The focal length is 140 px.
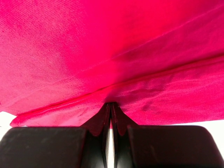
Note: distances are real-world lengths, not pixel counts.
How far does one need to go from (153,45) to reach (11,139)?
0.102m

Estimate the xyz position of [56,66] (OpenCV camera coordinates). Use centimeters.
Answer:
(-4.9, -1.5, 12.3)

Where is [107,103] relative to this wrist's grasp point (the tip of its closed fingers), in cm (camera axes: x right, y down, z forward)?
(-0.4, -0.2, -1.8)

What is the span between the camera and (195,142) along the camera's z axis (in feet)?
0.100

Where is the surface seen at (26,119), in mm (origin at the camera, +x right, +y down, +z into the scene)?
(-107, 46, 173)

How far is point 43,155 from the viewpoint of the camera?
1.16 inches

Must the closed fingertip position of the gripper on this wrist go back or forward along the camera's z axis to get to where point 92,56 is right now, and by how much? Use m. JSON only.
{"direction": "back", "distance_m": 0.035}

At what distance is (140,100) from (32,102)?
12.8cm

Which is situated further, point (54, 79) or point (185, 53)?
point (54, 79)

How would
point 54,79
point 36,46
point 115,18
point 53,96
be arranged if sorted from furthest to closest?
point 53,96 > point 54,79 > point 36,46 > point 115,18

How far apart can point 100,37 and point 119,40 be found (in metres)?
0.015

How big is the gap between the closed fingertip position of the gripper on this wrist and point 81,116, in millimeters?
43

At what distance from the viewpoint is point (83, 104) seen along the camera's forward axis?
0.490ft

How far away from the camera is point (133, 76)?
128mm

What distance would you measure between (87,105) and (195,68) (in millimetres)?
109

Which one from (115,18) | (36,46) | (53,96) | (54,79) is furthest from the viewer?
(53,96)

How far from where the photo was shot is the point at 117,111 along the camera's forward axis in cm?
10.7

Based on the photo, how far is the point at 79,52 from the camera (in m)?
0.112

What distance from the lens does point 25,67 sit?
126mm

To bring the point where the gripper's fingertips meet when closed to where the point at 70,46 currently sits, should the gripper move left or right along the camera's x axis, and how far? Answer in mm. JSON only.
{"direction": "left", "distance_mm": 32}

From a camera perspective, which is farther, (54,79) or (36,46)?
(54,79)

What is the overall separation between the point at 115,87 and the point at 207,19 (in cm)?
8.6

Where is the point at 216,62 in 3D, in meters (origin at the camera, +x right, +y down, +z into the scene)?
(0.088, -0.017, 0.113)

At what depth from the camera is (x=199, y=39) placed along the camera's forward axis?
0.099 m

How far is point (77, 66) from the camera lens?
12.1 centimetres

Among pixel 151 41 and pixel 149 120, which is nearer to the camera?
pixel 151 41

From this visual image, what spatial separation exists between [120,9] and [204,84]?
0.107 m
